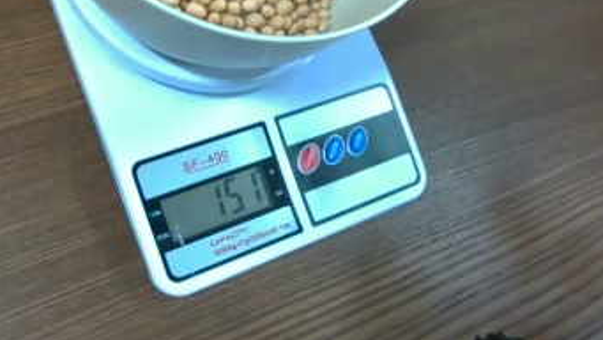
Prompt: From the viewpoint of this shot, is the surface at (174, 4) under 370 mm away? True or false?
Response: true

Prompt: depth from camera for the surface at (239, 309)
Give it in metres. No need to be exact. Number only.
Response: 0.27

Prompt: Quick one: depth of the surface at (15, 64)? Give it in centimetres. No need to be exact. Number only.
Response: 26

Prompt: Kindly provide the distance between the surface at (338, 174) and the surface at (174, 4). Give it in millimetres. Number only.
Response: 114

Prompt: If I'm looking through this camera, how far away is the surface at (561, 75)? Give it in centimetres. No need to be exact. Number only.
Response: 39

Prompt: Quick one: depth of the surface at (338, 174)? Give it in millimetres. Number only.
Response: 287

